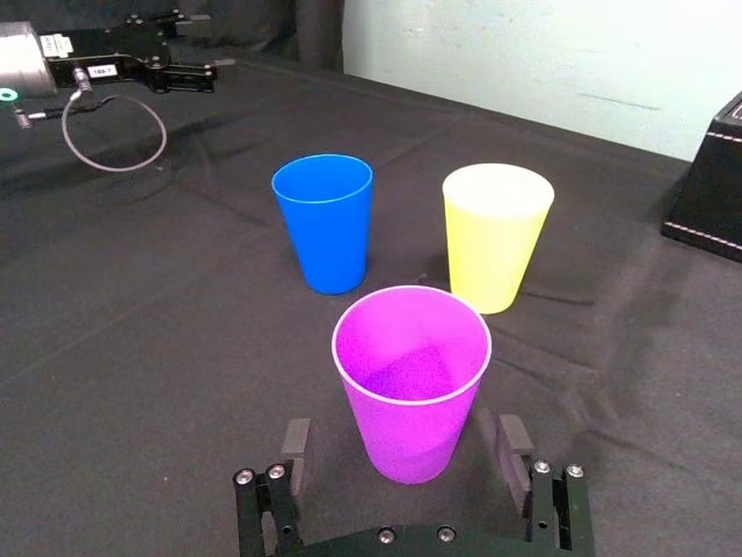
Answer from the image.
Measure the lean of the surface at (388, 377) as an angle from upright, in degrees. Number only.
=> 9
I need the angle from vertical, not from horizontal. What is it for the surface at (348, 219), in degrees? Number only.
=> 7
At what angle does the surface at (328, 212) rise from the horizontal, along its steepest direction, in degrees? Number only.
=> 83
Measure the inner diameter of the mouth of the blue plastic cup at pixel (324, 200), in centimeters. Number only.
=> 5.8
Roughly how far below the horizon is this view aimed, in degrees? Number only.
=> 40
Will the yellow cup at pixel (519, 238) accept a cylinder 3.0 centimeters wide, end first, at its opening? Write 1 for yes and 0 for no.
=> 1
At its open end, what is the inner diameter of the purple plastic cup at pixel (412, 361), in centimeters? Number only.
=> 5.9
